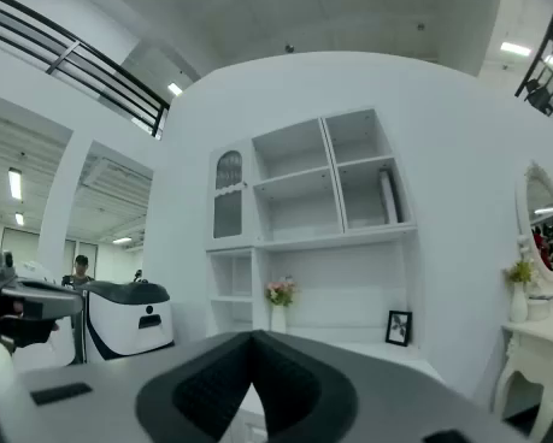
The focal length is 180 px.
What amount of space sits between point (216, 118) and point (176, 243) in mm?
1257

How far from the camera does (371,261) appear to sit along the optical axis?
867mm

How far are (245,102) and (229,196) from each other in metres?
1.11

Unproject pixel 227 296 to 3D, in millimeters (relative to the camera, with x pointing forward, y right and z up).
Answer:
(889, -258, -401)

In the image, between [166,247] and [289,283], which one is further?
[166,247]

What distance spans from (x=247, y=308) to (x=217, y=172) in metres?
0.84

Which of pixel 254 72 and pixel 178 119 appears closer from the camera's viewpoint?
pixel 254 72

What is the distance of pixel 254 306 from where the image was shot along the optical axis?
29.71 inches

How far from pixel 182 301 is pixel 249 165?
1.11 meters

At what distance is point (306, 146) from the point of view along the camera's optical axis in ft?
3.67

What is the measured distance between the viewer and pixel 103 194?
2277 millimetres

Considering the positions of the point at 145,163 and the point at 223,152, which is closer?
the point at 223,152

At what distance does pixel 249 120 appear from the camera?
1.42 metres

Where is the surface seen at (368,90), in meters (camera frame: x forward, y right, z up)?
(1.114, 0.662, 0.923)

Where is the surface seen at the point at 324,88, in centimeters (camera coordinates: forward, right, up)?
(125.4, 39.0, 101.9)

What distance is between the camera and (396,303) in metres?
0.77

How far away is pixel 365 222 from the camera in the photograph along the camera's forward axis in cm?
92.3

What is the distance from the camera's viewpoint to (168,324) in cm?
96.1

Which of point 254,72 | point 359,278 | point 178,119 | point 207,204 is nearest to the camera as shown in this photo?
point 359,278

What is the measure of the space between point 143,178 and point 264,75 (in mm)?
2055

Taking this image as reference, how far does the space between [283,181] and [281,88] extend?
1.08m

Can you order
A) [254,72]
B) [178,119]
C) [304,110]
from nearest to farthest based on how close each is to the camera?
[304,110] < [254,72] < [178,119]

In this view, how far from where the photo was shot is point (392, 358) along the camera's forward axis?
0.56 metres
